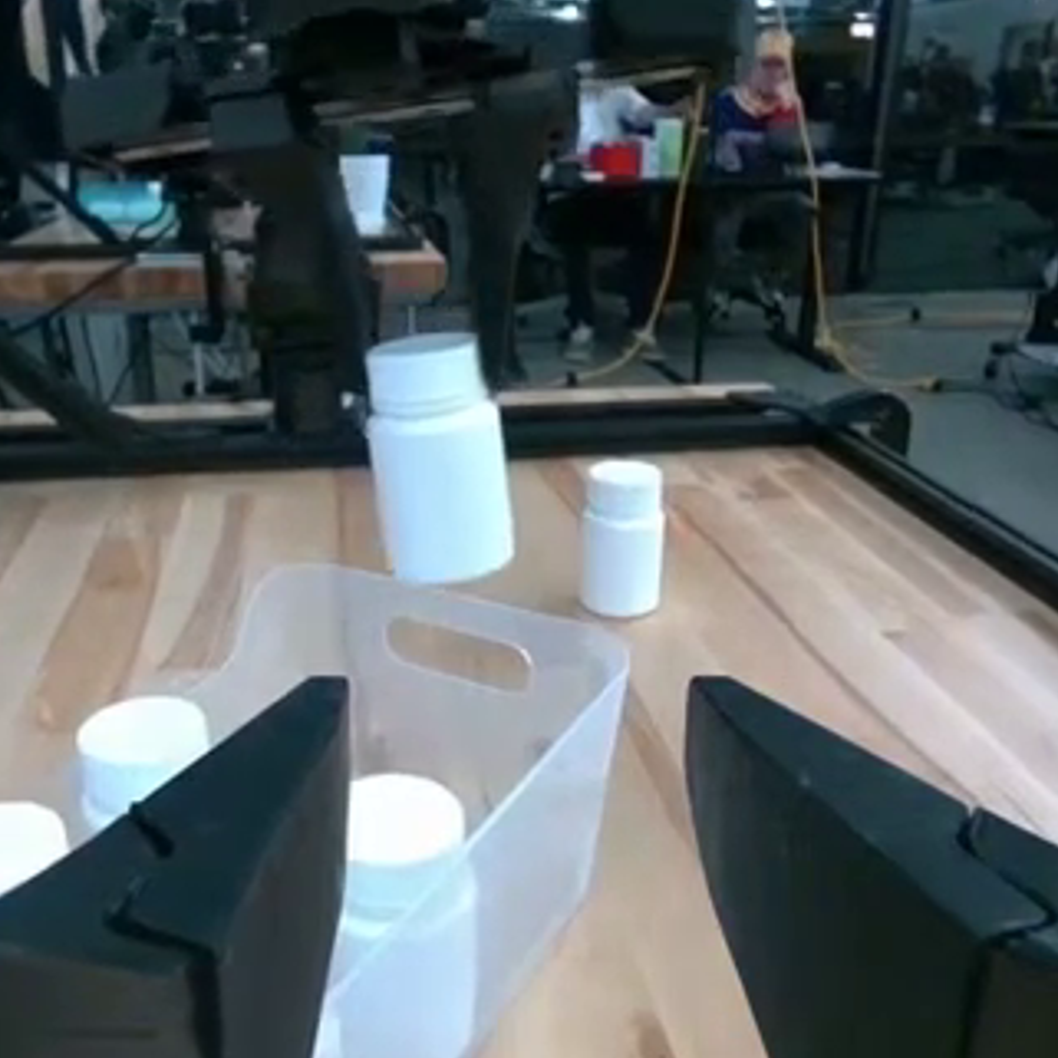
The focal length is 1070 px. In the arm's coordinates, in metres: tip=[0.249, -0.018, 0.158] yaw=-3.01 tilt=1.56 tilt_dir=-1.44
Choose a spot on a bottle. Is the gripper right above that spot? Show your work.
Bottle: pixel (433, 430)
Where the gripper would land: below the picture
Offset right in the picture ≈ -0.014 m
Offset up in the picture ≈ 0.207 m
Picture right, in the arm's axes = (cos(yaw), sin(yaw)) = (cos(-3.01), sin(-3.01)) = (-0.991, -0.131)
Picture up, in the arm's axes = (-sin(yaw), cos(yaw)) = (0.131, -0.991)
Move = offset right · picture right + offset up · picture up = -0.014 · (-0.991, -0.131) + 0.207 · (0.131, -0.991) = (0.041, -0.203) m
Goal = tip + move = (0.249, -0.018) + (0.041, -0.203) = (0.290, -0.221) m
Length of the move = √(0.041² + (-0.203)²) = 0.207 m
Lined up (within 0.02 m)? 0.207 ≥ 0.02, so no
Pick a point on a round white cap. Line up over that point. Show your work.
Round white cap: pixel (426, 364)
Where the gripper would land: below the picture
Offset right in the picture ≈ -0.015 m
Offset up in the picture ≈ 0.208 m
Picture right, in the arm's axes = (cos(yaw), sin(yaw)) = (cos(-3.01), sin(-3.01)) = (-0.991, -0.131)
Picture up, in the arm's axes = (-sin(yaw), cos(yaw)) = (0.131, -0.991)
Move = offset right · picture right + offset up · picture up = -0.015 · (-0.991, -0.131) + 0.208 · (0.131, -0.991) = (0.042, -0.204) m
Goal = tip + move = (0.249, -0.018) + (0.042, -0.204) = (0.291, -0.222) m
Length of the move = √(0.042² + (-0.204)²) = 0.208 m
Lined up before the move (within 0.02 m)? 0.208 ≥ 0.02, so no
